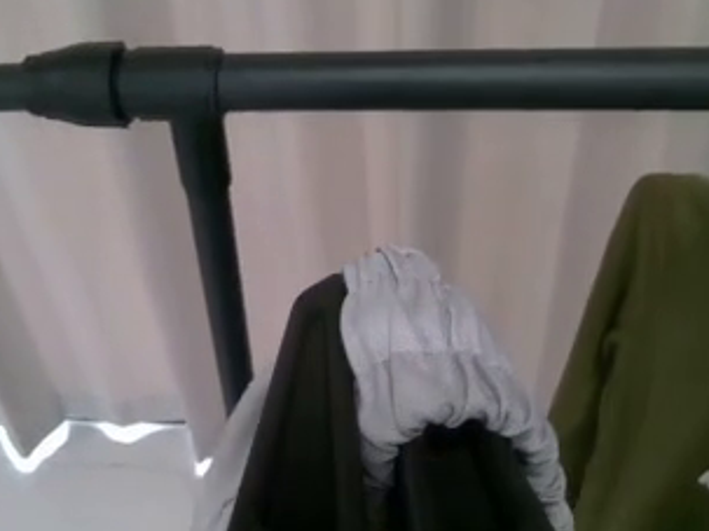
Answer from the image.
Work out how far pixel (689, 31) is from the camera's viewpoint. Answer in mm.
approximately 975 millimeters
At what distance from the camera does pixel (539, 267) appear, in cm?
approximately 124.4 centimeters
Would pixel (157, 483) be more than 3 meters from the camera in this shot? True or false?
false
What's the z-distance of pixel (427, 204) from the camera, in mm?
approximately 1179 millimeters
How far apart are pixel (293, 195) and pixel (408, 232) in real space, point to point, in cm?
approximately 19.0 centimeters
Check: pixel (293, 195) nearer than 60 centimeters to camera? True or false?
false
